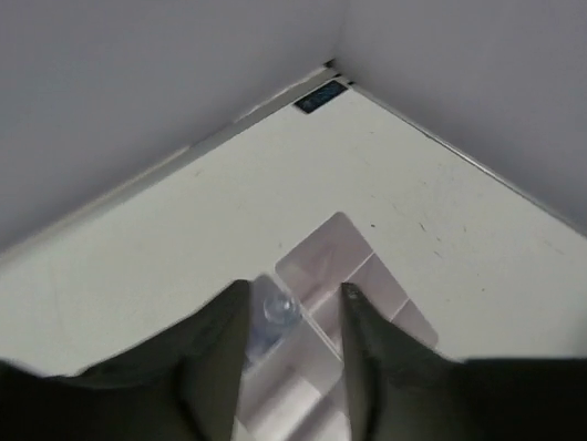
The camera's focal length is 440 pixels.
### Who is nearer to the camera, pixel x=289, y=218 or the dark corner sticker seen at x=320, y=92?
pixel x=289, y=218

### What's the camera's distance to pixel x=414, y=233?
56.8 centimeters

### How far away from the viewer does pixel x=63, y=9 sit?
39.2 centimeters

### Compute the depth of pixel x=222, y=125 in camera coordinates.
66.7 centimeters

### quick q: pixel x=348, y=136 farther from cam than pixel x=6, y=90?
yes

